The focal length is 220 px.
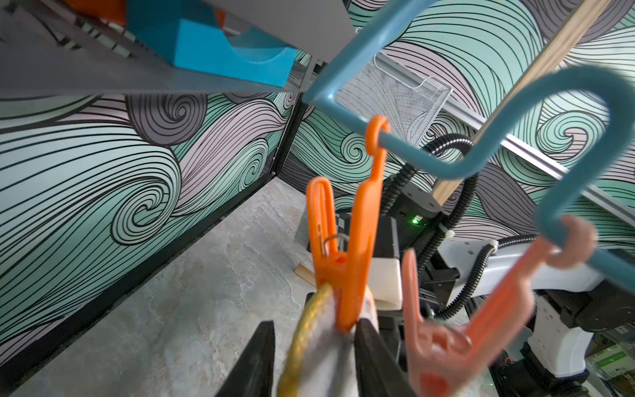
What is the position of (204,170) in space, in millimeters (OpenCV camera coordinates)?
(-209, -56, 426)

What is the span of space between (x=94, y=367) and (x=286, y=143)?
0.640 meters

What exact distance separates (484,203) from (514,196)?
0.076 m

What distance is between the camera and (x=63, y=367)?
238 millimetres

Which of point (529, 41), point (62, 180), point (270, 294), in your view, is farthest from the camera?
point (529, 41)

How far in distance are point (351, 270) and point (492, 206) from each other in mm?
801

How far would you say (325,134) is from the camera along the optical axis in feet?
2.377

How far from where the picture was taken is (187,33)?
0.073 metres

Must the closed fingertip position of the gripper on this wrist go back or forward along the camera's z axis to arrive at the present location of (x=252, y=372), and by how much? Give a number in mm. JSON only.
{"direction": "back", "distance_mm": 30}

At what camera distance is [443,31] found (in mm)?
554

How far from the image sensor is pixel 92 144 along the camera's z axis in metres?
0.219

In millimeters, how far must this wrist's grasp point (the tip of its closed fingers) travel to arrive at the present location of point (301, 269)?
392

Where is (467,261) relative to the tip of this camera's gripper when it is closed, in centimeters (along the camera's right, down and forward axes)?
(18.7, 1.7, 17.5)

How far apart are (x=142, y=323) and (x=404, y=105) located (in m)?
0.659

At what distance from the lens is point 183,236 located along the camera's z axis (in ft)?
1.449

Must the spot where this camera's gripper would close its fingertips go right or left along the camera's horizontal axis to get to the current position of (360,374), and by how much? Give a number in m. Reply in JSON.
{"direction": "right", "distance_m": 0.018}

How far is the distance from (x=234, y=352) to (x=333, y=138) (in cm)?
59.3

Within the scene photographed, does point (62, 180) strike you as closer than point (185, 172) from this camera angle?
Yes

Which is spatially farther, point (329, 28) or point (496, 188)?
point (496, 188)

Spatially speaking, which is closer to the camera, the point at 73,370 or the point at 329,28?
the point at 329,28

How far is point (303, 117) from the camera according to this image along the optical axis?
72.3cm

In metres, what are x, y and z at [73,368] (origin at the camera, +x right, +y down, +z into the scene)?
(-0.262, 0.170, 0.241)

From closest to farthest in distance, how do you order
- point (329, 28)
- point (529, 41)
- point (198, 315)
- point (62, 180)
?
point (329, 28)
point (62, 180)
point (198, 315)
point (529, 41)

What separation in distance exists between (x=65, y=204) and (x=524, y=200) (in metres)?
0.969

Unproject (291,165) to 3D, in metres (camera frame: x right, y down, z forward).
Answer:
(-0.080, -0.122, 0.795)

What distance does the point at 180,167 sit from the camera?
0.357 m

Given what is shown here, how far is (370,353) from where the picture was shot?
0.237ft
